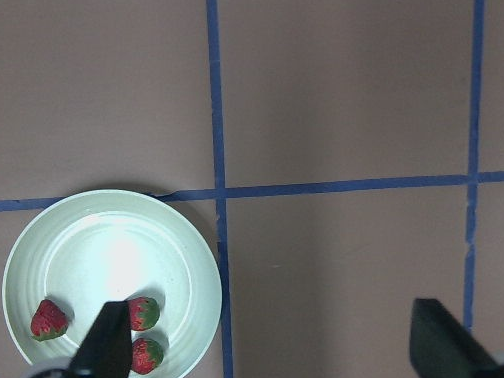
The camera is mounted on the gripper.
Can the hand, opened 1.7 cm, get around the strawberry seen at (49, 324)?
No.
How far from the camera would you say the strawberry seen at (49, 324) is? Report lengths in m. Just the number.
0.419
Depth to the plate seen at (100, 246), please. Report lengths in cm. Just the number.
43.6
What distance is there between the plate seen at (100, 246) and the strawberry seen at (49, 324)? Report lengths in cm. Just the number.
8.2
